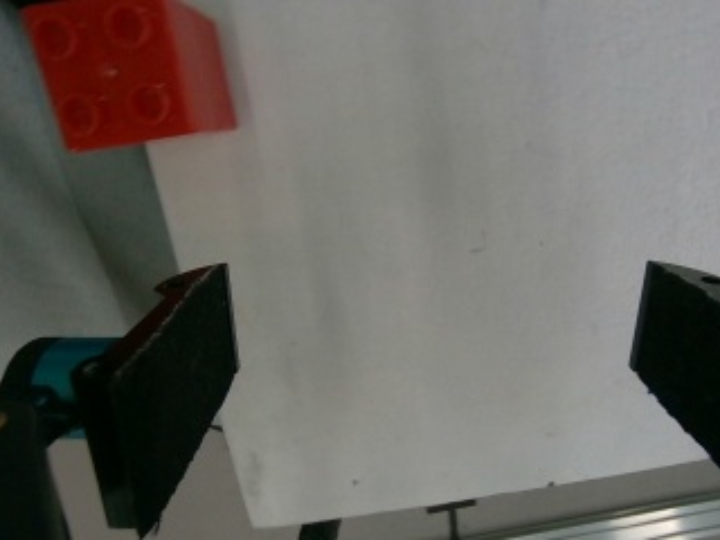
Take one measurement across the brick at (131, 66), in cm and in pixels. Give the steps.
Real size ≈ 4.7 cm
Endpoints: (46, 80), (222, 53)
Apparent size = √((222 − 46)² + (80 − 53)²) = 178 px
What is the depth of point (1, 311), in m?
0.22
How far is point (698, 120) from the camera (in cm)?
16.5
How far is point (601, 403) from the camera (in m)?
0.19
